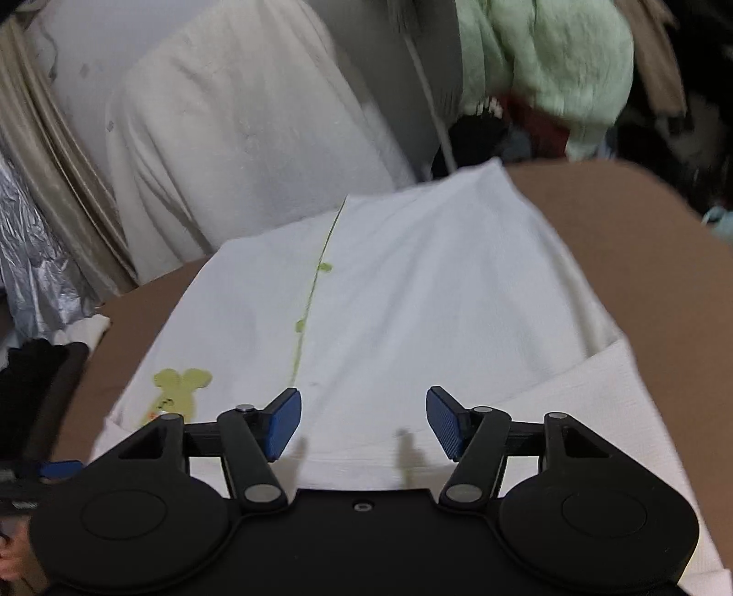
What distance is pixel x=147, y=191 from the camera at, in cm? Tell me briefly.
The scene depth at pixel x=147, y=191 is 76.6 cm.
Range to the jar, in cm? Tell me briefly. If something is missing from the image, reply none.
none
